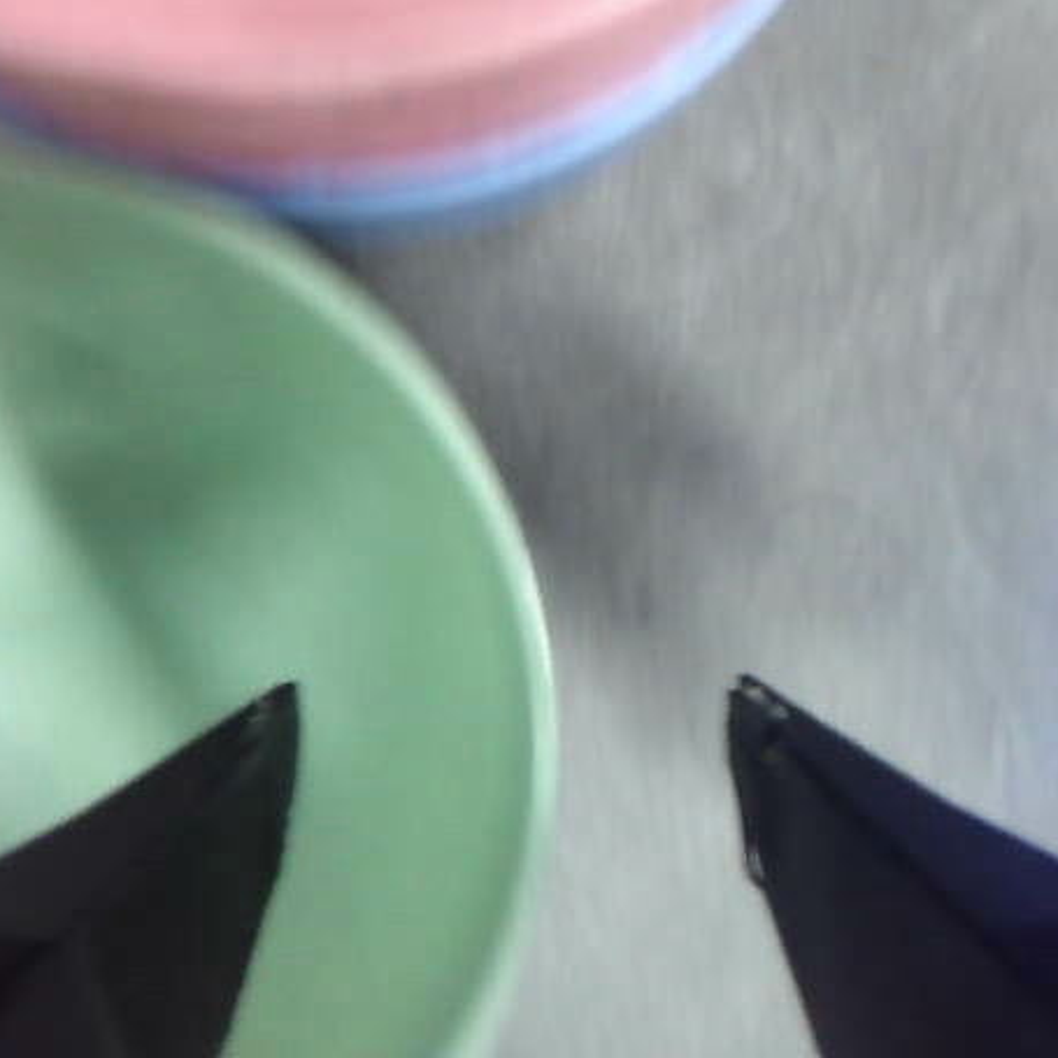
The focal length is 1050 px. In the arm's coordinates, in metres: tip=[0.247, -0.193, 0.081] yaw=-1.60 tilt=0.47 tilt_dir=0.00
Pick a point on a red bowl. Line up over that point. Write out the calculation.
Red bowl: pixel (275, 56)
Going straight down, the gripper lands at: (527, 748)
Gap right in the picture ~ -0.024 m
Gap up in the picture ~ 0.073 m
Picture right, in the arm's axes = (cos(yaw), sin(yaw)) = (cos(-1.60), sin(-1.60)) = (-0.029, -1.000)
Picture up, in the arm's axes = (-sin(yaw), cos(yaw)) = (1.000, -0.029)
Move = gap right * picture right + gap up * picture up = -0.024 * (-0.029, -1.000) + 0.073 * (1.000, -0.029) = (0.074, 0.022) m
Goal = tip + move = (0.247, -0.193) + (0.074, 0.022) = (0.321, -0.171) m
Distance to move = sqrt(0.074**2 + 0.022**2) = 0.077 m
Already lined up (within 0.02 m)? 0.077 >= 0.02, so no
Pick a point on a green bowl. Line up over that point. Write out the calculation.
Green bowl: pixel (110, 470)
Going straight down, the gripper lands at: (527, 748)
Gap right in the picture ~ -0.075 m
Gap up in the picture ~ 0.044 m
Picture right, in the arm's axes = (cos(yaw), sin(yaw)) = (cos(-1.60), sin(-1.60)) = (-0.029, -1.000)
Picture up, in the arm's axes = (-sin(yaw), cos(yaw)) = (1.000, -0.029)
Move = gap right * picture right + gap up * picture up = -0.075 * (-0.029, -1.000) + 0.044 * (1.000, -0.029) = (0.046, 0.074) m
Goal = tip + move = (0.247, -0.193) + (0.046, 0.074) = (0.293, -0.119) m
Distance to move = sqrt(0.046**2 + 0.074**2) = 0.087 m
Already lined up (within 0.02 m)? 0.087 >= 0.02, so no
